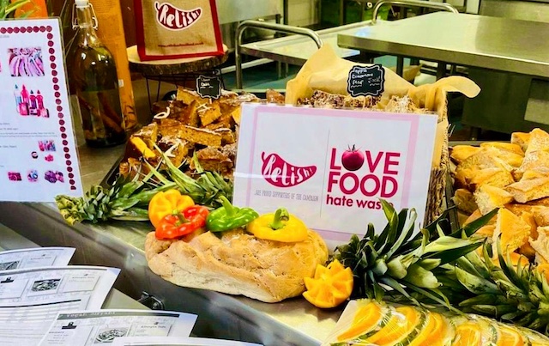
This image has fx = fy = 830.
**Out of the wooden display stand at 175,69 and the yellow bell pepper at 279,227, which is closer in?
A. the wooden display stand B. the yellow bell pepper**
B

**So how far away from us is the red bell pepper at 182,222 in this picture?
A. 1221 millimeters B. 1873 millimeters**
A

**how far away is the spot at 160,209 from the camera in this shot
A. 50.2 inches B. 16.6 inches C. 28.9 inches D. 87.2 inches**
A

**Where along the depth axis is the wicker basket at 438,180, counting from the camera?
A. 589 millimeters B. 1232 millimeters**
B

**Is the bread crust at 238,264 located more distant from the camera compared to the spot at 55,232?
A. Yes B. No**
B

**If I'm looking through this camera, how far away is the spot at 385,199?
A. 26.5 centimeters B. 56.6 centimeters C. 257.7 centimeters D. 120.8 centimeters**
D

